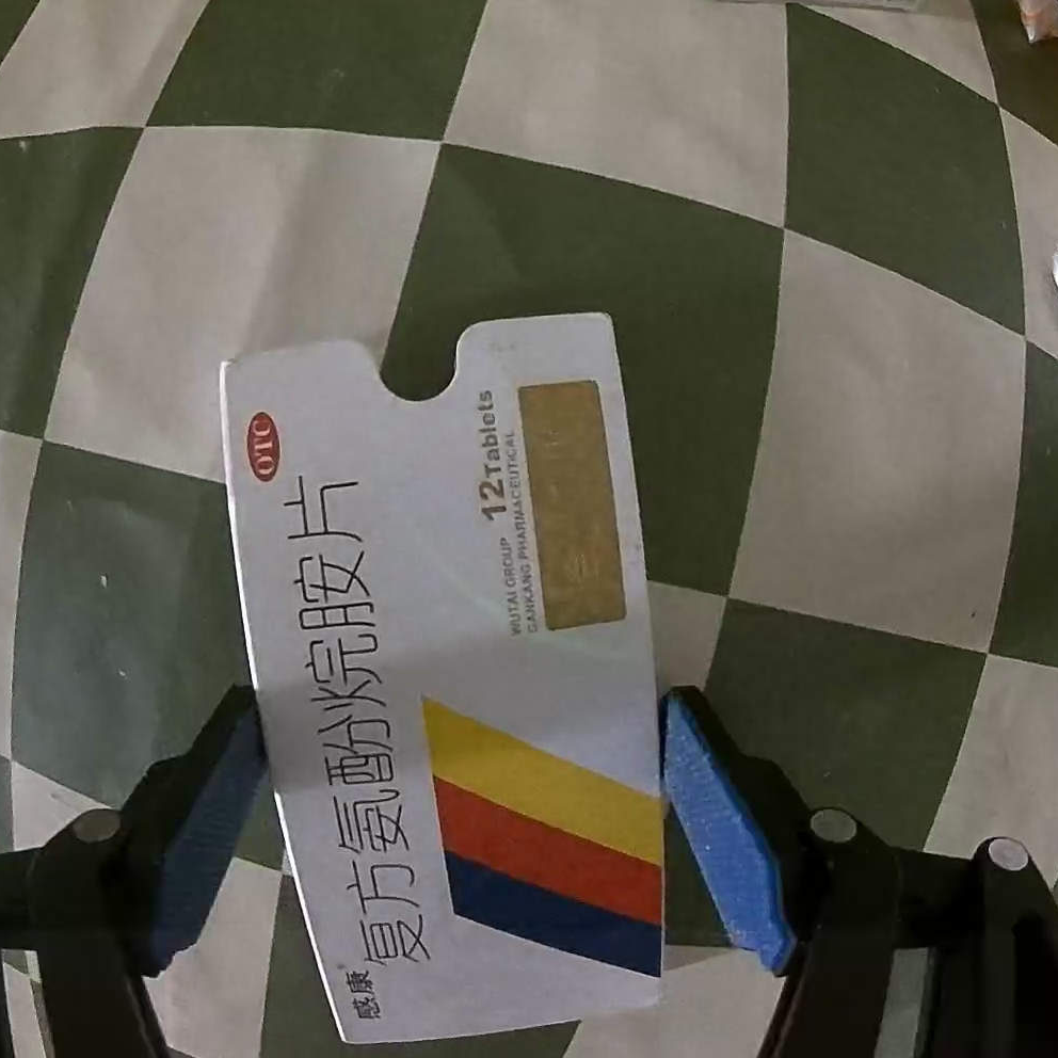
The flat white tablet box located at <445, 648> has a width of 7 cm.
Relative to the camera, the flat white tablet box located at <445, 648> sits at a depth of 10 cm.
